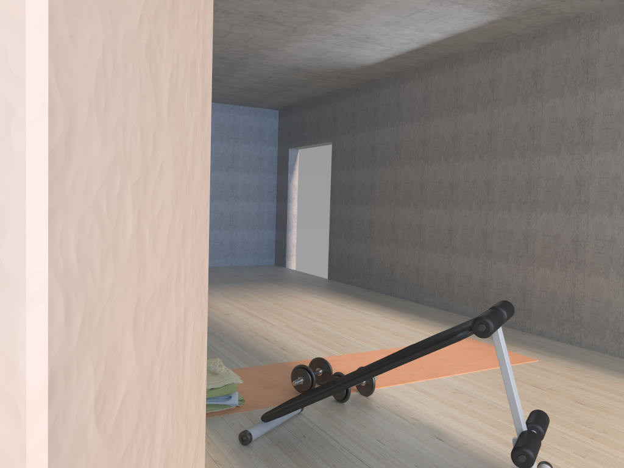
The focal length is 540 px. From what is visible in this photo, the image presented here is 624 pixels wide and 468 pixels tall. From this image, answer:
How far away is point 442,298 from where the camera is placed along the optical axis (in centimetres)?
598

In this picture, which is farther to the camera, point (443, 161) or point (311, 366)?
point (443, 161)

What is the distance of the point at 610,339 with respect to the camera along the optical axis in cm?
430

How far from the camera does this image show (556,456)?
252 centimetres

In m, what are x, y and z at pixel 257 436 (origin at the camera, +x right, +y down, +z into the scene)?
(-0.26, 0.97, 2.57)

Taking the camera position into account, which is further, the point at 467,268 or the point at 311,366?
the point at 467,268

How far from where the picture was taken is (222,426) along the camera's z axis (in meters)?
2.74

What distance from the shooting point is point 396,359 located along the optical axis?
221 centimetres

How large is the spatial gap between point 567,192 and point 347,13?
2.43 m

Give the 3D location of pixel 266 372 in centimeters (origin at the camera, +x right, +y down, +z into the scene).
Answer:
(-30, 93, 362)

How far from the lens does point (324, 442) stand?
2.60m

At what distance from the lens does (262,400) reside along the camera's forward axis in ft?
10.2

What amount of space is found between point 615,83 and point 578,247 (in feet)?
4.38

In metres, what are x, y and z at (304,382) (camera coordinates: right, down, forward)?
(-0.04, 0.88, 3.19)

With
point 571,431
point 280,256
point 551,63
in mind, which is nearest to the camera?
point 571,431

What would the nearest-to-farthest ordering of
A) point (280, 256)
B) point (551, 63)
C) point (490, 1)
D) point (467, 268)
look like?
point (490, 1)
point (551, 63)
point (467, 268)
point (280, 256)

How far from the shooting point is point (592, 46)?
443 centimetres

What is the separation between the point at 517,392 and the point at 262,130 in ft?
26.1

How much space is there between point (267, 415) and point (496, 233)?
139 inches

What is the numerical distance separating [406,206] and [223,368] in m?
3.94

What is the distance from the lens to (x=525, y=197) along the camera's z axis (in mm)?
5010

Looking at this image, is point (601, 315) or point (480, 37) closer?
point (601, 315)

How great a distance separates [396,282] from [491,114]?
2351mm
